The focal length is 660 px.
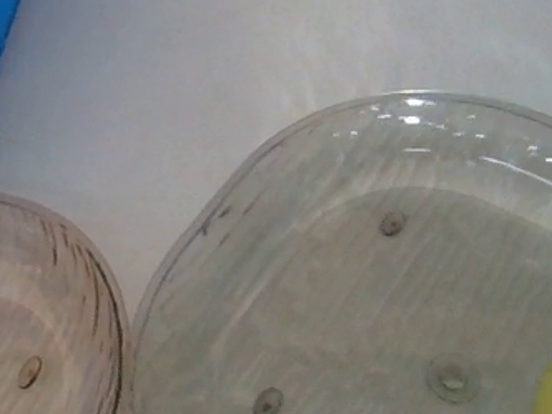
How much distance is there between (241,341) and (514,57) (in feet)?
0.440

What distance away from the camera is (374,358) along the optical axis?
173mm

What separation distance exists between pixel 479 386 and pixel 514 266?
0.035 m

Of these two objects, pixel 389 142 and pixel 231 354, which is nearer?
pixel 231 354

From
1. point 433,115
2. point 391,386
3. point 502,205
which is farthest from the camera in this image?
point 433,115

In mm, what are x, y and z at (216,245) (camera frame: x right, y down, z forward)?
(-18, 11, 194)

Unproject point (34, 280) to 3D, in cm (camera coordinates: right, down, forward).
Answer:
(-7.3, 2.2, 19.2)

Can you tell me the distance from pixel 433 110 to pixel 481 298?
66mm

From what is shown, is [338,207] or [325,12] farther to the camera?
[325,12]

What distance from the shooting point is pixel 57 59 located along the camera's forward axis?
0.245 meters

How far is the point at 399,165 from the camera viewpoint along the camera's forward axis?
0.674ft

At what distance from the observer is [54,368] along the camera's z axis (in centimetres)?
17.6

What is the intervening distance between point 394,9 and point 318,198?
0.089 m

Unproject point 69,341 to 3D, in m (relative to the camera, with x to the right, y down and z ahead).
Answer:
(-0.058, 0.038, 0.180)

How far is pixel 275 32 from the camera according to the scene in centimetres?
24.3

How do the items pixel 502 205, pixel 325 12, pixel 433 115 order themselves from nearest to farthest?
pixel 502 205 → pixel 433 115 → pixel 325 12

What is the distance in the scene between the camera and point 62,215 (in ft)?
0.669

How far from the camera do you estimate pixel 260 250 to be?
0.192m

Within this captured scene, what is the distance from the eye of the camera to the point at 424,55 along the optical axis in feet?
0.756

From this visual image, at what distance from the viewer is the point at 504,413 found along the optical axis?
0.538ft

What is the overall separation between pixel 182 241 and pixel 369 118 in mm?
74

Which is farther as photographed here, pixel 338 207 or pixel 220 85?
pixel 220 85
